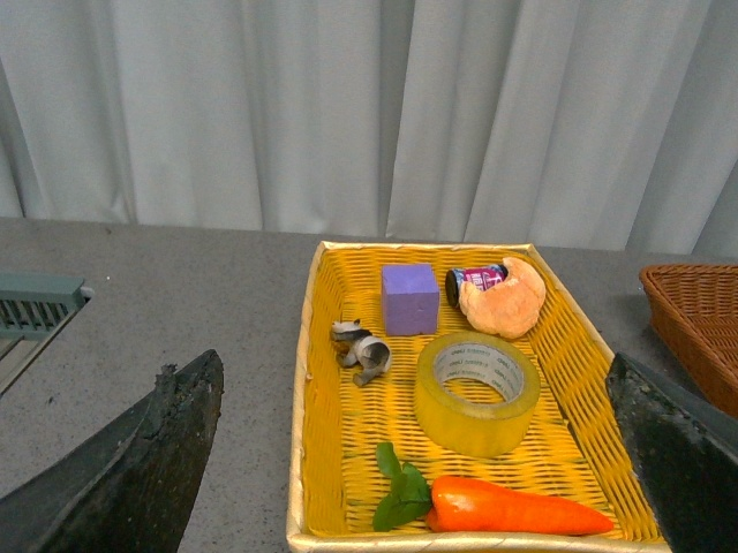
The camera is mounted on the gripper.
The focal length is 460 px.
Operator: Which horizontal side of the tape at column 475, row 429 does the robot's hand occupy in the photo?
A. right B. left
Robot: B
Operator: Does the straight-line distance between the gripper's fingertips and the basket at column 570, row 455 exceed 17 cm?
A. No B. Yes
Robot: B
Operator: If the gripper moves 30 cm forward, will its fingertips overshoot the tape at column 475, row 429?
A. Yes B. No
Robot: A
